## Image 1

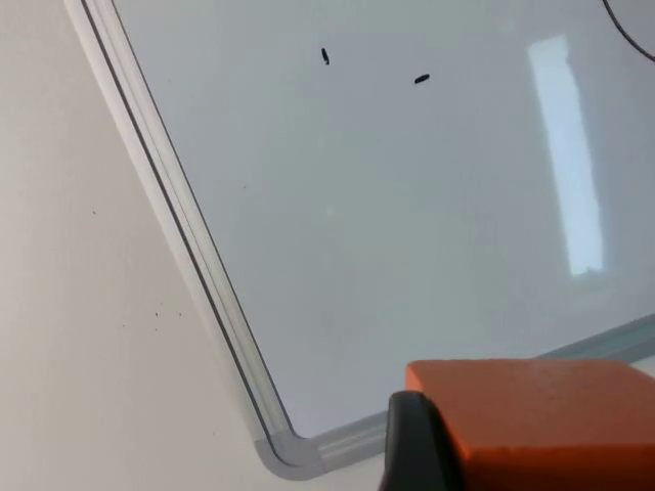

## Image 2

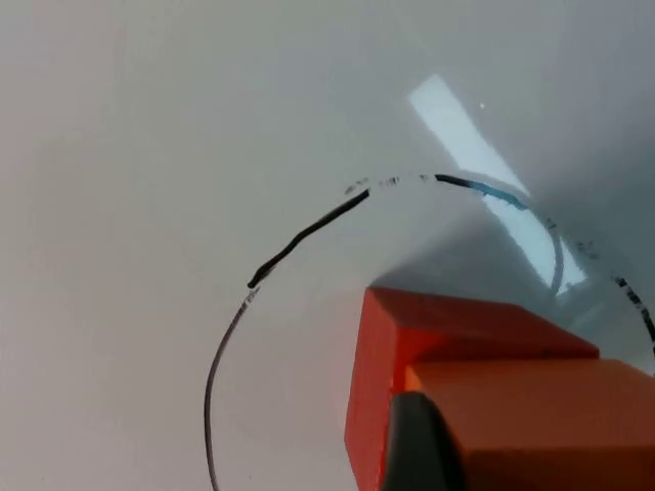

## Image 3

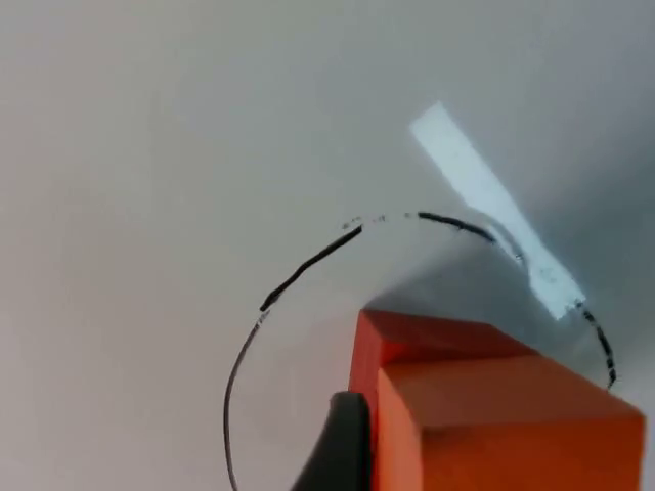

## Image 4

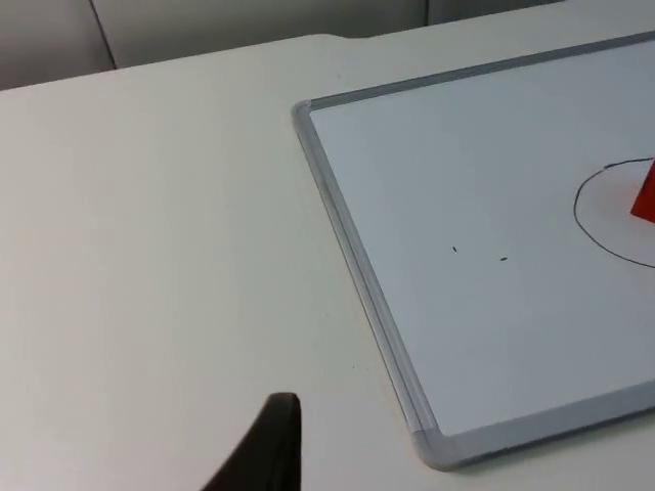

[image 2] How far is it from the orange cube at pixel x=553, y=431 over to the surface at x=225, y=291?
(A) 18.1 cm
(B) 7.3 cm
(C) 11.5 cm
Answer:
(C)
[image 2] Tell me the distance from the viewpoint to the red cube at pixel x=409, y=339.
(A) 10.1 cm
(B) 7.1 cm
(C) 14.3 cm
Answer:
(C)
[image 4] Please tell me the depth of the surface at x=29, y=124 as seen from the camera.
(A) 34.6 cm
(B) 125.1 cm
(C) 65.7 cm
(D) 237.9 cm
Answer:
(C)
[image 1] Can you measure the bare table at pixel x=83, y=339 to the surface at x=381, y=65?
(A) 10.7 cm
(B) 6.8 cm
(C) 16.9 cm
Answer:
(C)
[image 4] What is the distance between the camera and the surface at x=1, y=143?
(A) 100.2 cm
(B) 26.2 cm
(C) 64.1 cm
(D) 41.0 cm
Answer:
(C)
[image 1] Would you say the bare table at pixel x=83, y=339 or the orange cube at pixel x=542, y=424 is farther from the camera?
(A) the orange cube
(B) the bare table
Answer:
(B)
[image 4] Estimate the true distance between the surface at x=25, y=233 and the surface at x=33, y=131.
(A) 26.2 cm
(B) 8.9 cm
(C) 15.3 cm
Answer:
(C)
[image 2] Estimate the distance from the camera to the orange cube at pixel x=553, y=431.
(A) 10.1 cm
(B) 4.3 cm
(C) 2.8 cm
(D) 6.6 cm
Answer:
(A)
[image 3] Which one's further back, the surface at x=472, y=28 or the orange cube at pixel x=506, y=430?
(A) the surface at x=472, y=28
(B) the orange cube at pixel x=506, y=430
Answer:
(A)
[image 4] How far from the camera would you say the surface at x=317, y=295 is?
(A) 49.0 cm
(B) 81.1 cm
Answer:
(A)
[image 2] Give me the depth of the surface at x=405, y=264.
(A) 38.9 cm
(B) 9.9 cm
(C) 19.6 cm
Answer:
(C)
